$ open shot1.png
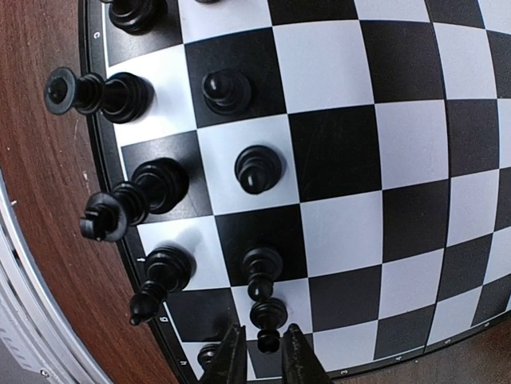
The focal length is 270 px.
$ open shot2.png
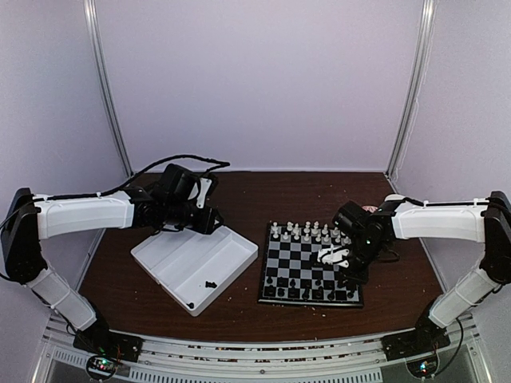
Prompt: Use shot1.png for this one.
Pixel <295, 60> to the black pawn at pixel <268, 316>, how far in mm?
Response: roughly 95 mm

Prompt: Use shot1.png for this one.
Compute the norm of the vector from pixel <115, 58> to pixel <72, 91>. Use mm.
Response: I'd say 43 mm.

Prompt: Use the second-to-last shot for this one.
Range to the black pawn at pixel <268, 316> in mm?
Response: Its depth is about 100 mm.

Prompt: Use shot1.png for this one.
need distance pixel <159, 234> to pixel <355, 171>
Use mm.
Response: Looks like 78 mm.

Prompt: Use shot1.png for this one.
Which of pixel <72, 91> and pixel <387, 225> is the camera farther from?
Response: That would be pixel <387, 225>.

